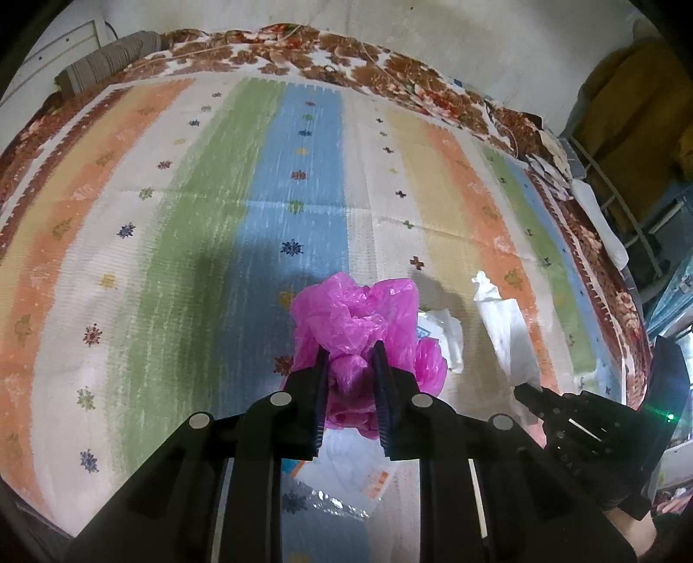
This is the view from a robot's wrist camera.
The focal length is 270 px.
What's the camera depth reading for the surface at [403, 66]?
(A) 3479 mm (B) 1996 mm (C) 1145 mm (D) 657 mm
(D) 657 mm
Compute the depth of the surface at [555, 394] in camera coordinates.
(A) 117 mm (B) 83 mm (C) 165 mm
(C) 165 mm
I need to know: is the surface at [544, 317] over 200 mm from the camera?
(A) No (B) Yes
(B) Yes
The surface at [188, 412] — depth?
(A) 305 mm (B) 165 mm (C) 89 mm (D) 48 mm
(B) 165 mm
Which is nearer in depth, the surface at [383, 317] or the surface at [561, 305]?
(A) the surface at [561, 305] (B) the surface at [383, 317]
(B) the surface at [383, 317]
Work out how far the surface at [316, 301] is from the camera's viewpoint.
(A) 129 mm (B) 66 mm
(A) 129 mm
